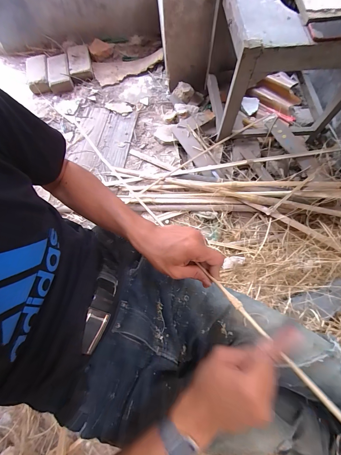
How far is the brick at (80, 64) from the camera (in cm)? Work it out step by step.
Edge pixels: (77, 45), (82, 80)
Real size: about 18.4 cm
Size in the image = sqrt((82 - 77)^2 + (80 - 45)^2) = 35 px
Focal length: about 240 px
Distance from the camera = focal length * real size / size in the image = 240 * 18.4 / 35 = 126.2 cm
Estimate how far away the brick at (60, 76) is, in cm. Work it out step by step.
Edge pixels: (54, 56), (62, 93)
Real size: about 20.1 cm
Size in the image = sqrt((62 - 54)^2 + (93 - 56)^2) = 38 px
Distance from the camera = focal length * real size / size in the image = 240 * 20.1 / 38 = 126.9 cm
